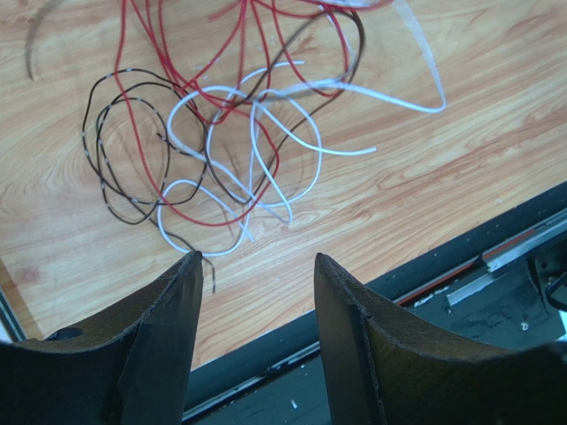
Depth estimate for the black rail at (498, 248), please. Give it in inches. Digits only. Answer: 15.6
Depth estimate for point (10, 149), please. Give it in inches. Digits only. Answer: 9.3
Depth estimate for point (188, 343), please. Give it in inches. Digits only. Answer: 4.6
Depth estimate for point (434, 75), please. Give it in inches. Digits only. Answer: 13.7
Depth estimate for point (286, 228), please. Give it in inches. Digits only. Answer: 12.1
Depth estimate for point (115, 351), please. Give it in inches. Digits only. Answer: 2.3
